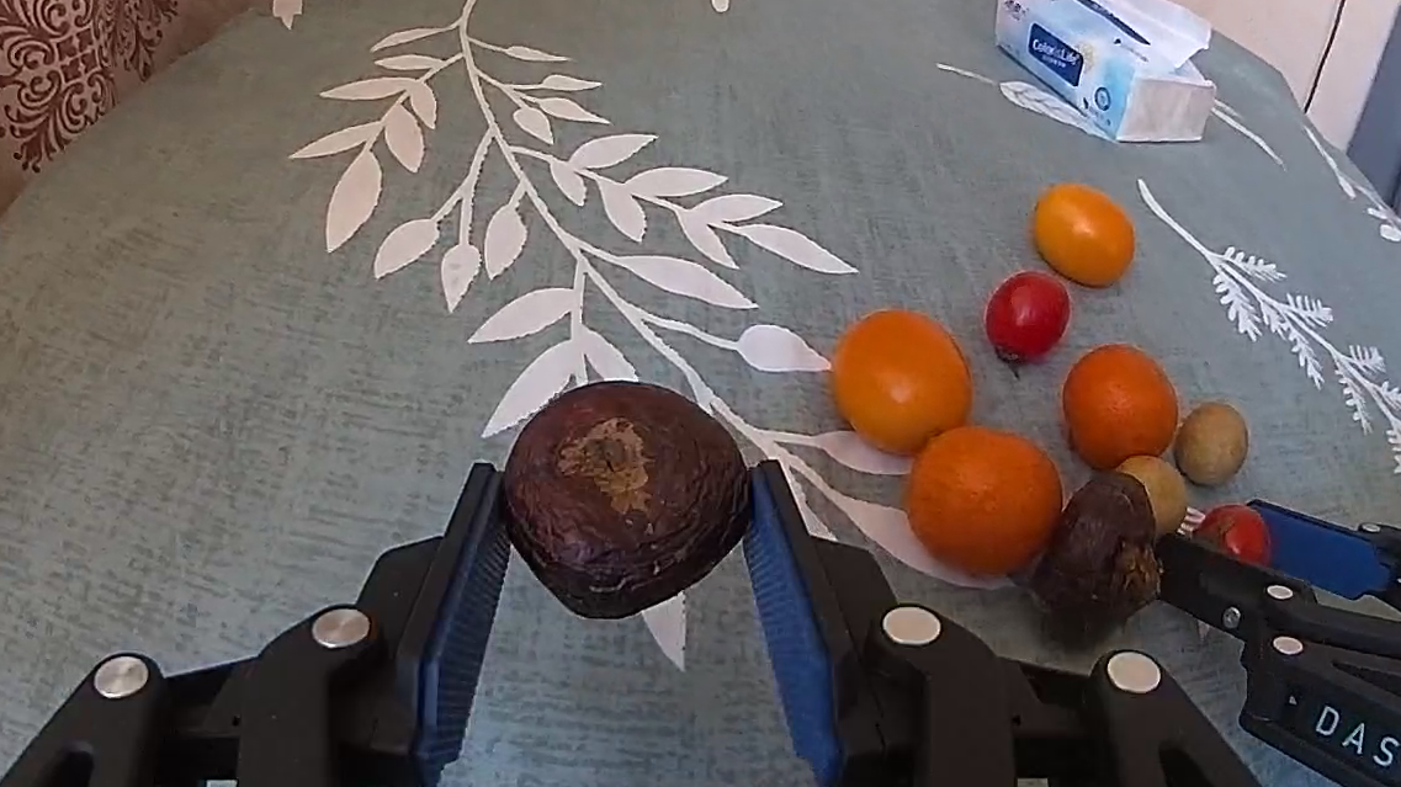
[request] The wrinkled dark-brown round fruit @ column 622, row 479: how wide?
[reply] roughly 3.7 centimeters
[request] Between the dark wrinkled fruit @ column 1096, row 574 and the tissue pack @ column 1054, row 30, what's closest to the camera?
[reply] The dark wrinkled fruit is closer to the camera.
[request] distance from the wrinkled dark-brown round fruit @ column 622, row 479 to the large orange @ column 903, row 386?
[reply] Close to 10.2 centimeters.
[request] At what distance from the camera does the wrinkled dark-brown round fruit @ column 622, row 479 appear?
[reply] It's roughly 11.0 centimeters from the lens.
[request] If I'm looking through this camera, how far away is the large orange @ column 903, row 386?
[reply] I'd say 18.3 centimeters.
